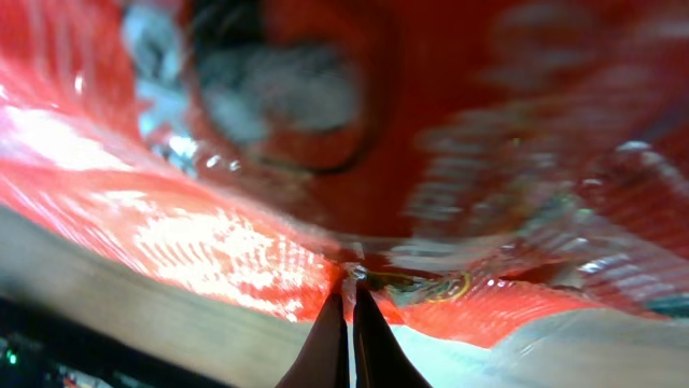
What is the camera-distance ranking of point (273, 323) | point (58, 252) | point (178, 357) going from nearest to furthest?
1. point (273, 323)
2. point (58, 252)
3. point (178, 357)

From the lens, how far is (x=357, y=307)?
0.267 ft

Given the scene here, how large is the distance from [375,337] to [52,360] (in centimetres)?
37.8

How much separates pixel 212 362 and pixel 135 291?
7.5cm

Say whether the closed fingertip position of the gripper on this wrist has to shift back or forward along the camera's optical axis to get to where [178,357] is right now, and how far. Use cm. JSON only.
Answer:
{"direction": "forward", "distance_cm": 15.7}

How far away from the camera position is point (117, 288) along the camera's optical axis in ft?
0.647

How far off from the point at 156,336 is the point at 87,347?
0.425ft

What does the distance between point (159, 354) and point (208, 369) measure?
52 millimetres

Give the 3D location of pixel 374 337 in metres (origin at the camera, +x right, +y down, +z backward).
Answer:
(0.006, 0.028, -0.067)

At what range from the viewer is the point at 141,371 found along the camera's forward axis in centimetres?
29.5

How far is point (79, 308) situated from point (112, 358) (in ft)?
0.226

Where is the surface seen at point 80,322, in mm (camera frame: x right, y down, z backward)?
(-225, 112, -297)

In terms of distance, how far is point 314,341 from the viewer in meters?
0.067

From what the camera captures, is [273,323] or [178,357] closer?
[273,323]

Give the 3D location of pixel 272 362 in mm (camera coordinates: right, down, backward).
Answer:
(-37, 91, -186)

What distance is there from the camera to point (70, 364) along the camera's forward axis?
30.5 centimetres

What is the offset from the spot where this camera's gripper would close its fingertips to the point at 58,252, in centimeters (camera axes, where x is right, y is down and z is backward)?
(-15.7, -0.1, -9.8)

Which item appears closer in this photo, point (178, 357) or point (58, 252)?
point (58, 252)

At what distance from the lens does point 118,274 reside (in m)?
0.180

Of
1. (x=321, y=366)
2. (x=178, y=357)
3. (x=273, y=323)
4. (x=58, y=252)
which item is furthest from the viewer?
(x=178, y=357)

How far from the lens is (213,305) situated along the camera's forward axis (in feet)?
0.535

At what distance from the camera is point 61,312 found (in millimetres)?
294

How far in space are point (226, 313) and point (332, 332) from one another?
111 millimetres

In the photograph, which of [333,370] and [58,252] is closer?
[333,370]

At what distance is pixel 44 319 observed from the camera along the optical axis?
0.332m

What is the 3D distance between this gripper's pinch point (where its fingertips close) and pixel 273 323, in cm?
7.0
